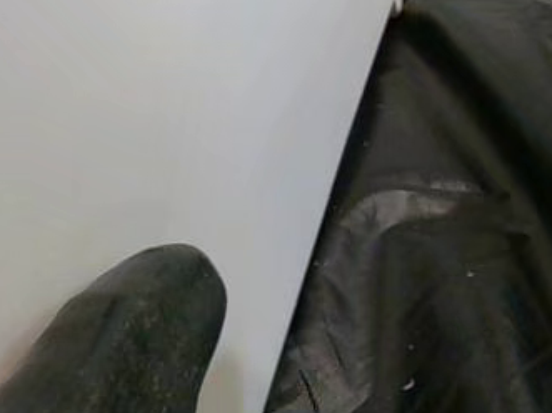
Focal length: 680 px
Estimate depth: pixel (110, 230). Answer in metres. 0.114m
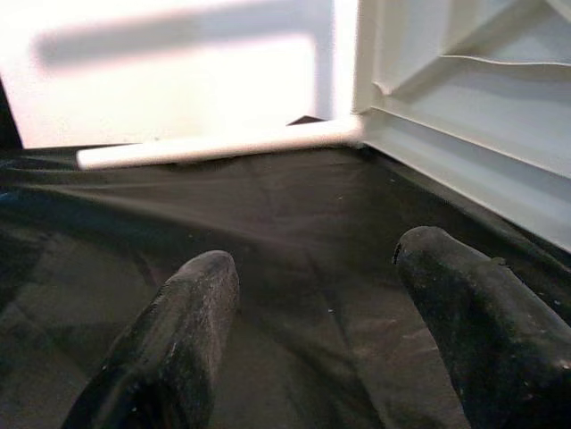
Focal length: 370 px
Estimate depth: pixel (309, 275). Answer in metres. 0.285m
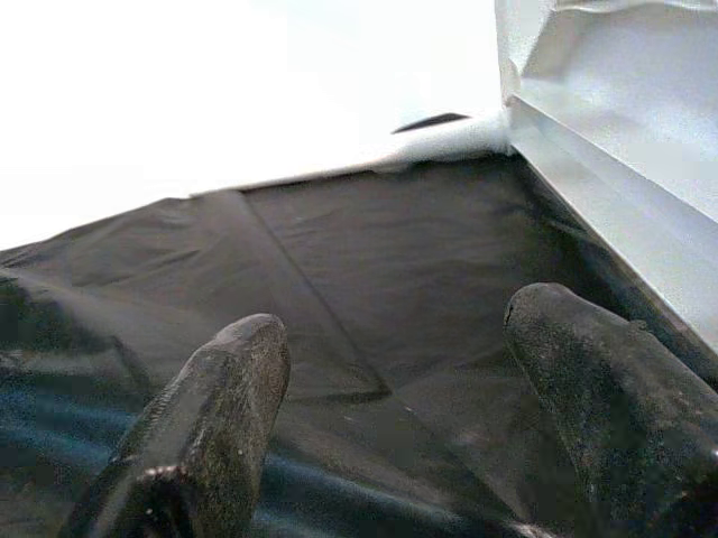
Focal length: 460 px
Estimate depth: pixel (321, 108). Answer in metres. 0.475m
